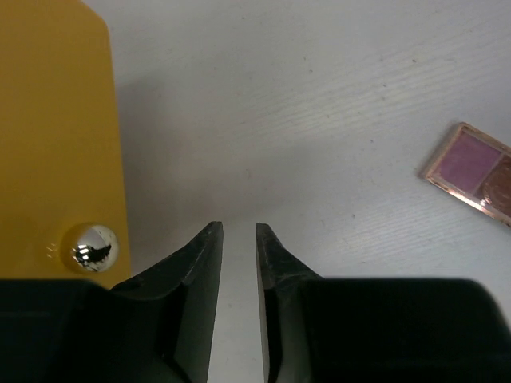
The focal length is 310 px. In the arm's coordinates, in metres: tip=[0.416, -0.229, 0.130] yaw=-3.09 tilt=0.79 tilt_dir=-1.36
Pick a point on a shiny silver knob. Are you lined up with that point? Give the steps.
Shiny silver knob: at (94, 246)
Where the gripper would land if lowered straight down: (265, 201)
Error right in the image ≈ -0.056 m
Error up in the image ≈ -0.003 m
Image right, in the arm's axes = (cos(yaw), sin(yaw)) = (cos(-3.09), sin(-3.09)) = (-0.999, -0.052)
Image up, in the arm's axes = (-sin(yaw), cos(yaw)) = (0.052, -0.999)
Move = error right * image right + error up * image up = -0.056 * (-0.999, -0.052) + (-0.003) * (0.052, -0.999) = (0.056, 0.006) m
New position = tip + move = (0.416, -0.229) + (0.056, 0.006) = (0.472, -0.223) m
Length of the move = sqrt(0.056^2 + 0.006^2) = 0.056 m
Lined up (within 0.02 m)? 0.056 >= 0.02, so no
